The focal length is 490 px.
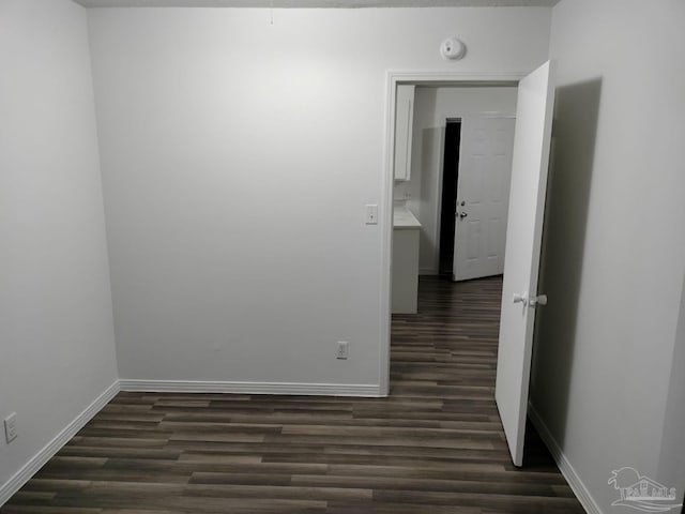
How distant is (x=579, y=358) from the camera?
2.33m

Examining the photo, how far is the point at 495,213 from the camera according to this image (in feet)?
20.6

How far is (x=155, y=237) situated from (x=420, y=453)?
205 cm

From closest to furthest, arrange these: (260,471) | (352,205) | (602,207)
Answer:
(602,207) → (260,471) → (352,205)

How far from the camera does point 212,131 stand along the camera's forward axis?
2.97 m

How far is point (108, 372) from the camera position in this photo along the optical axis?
10.5ft

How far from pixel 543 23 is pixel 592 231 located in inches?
53.7

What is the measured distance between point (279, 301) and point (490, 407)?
59.7 inches

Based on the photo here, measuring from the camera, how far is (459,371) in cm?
365

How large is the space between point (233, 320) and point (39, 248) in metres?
1.20

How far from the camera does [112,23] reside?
2852 millimetres

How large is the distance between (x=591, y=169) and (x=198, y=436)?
2.49 metres

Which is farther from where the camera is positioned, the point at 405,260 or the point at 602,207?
the point at 405,260

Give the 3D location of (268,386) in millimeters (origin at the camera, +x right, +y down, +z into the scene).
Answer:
(-502, 870, 3291)

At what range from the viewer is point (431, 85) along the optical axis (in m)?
2.96

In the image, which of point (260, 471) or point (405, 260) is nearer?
point (260, 471)

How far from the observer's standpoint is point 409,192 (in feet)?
20.7

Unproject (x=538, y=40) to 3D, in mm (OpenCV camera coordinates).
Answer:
(1133, -1250, 2814)

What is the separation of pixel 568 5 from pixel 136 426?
3.35m

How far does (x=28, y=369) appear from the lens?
2.43 metres

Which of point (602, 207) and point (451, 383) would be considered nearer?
point (602, 207)

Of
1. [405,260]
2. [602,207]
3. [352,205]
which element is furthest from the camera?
[405,260]

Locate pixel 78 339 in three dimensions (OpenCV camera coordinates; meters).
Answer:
(-1.54, 0.48, 2.85)
